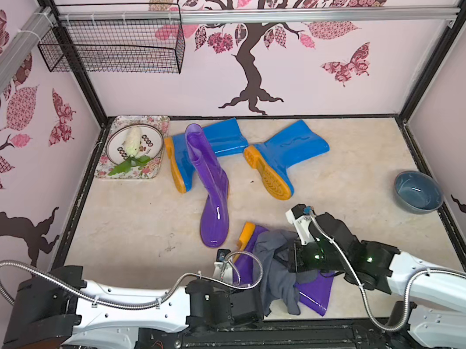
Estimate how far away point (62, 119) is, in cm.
100.4
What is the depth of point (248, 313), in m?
0.593
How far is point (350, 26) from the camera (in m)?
1.004
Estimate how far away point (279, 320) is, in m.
0.786
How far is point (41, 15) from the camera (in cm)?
85.6
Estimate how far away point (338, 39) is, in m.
1.041
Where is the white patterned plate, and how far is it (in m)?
(152, 142), 1.139 m
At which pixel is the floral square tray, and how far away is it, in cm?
(132, 147), 108.3 cm
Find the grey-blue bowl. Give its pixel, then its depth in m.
(415, 192), 1.005 m
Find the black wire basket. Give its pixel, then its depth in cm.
(120, 34), 94.8 cm
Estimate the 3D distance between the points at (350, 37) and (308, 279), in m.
0.754
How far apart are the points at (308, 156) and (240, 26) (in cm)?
48.6
